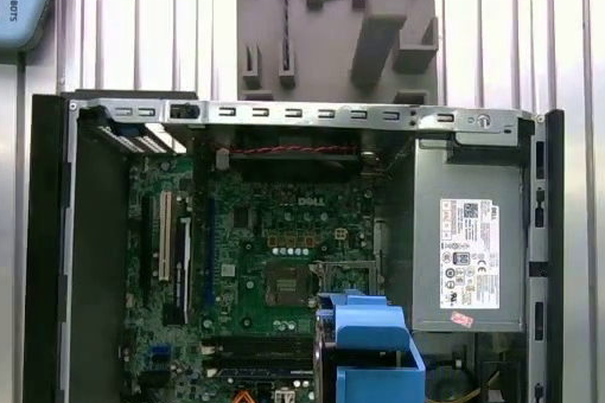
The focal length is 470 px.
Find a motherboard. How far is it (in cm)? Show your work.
Location: (231, 254)
Edges: (129, 276), (379, 286)
Size in pixels = √((379 - 129)² + (286 - 276)²) = 250 px
Actual size ≈ 24.4 cm
Depth = focal length × actual size / size in pixels = 470 × 24.4 / 250 = 45.9 cm
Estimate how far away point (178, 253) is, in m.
0.396
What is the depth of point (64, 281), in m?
0.310
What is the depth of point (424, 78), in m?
0.491
